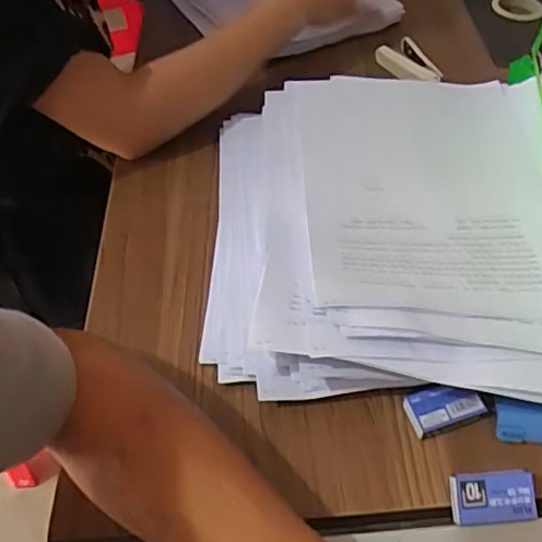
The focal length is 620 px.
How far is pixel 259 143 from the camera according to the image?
1.968ft

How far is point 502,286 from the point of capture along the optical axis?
1.486 ft

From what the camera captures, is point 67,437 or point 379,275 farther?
point 379,275

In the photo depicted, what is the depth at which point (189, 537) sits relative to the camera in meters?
0.35

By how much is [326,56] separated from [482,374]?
1.593 feet

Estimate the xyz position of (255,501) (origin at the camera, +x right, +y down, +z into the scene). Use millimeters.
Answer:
(-8, 131, 357)

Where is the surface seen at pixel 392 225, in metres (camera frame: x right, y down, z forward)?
(0.099, -0.037, 0.494)

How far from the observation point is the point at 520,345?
1.379 ft

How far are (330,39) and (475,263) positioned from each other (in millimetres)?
397

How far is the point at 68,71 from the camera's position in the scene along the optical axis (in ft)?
1.78

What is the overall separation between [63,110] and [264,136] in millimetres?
183

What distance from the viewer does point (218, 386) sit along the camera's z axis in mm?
461

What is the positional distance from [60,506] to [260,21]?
526mm

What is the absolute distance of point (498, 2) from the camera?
83.3 cm

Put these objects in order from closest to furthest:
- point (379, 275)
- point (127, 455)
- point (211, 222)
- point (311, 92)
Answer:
point (127, 455), point (379, 275), point (211, 222), point (311, 92)

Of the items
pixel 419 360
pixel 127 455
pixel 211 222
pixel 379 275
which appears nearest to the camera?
pixel 127 455

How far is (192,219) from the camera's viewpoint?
22.79 inches

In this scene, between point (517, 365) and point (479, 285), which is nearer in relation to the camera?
point (517, 365)

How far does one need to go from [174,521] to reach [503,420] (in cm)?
22.8

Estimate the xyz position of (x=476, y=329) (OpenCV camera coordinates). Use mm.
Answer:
(145, 41, 423)

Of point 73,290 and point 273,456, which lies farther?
point 73,290

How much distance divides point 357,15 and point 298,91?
0.17 meters

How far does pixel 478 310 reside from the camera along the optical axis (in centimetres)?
43.4
